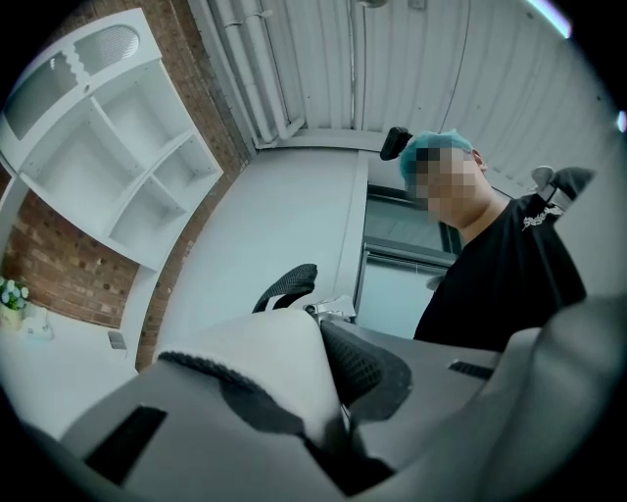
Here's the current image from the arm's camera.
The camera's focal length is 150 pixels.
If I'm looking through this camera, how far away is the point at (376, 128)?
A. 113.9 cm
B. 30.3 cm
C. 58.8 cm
A.
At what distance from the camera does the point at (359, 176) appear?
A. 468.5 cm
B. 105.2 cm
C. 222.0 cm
B.
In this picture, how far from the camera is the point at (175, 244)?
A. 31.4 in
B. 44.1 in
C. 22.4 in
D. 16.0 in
A.
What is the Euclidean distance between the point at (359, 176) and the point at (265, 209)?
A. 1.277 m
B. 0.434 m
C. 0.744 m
C.
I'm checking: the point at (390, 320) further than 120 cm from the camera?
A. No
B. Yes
A.
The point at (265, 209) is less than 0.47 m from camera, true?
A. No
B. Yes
A.
